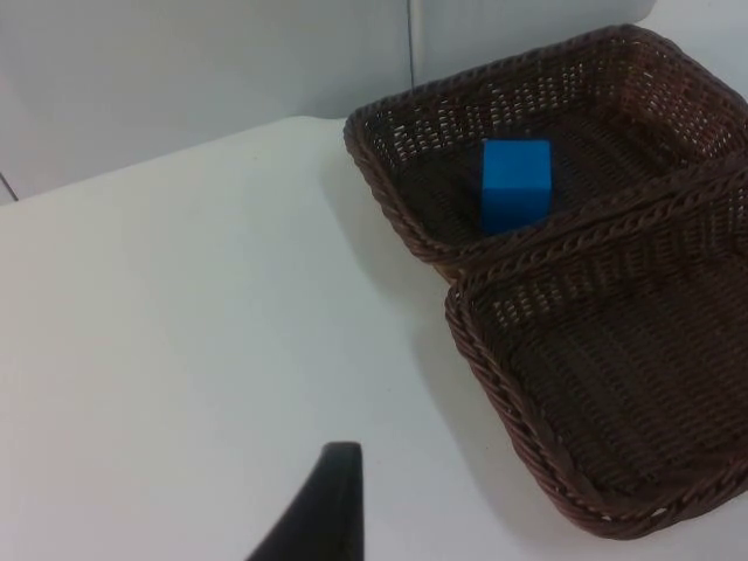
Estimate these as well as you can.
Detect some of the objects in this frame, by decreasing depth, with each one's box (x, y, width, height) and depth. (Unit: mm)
1. brown wicker basket: [345, 26, 403, 254], 640 mm
2. blue cube: [482, 140, 70, 95], 527 mm
3. brown wicker basket: [446, 157, 302, 382], 489 mm

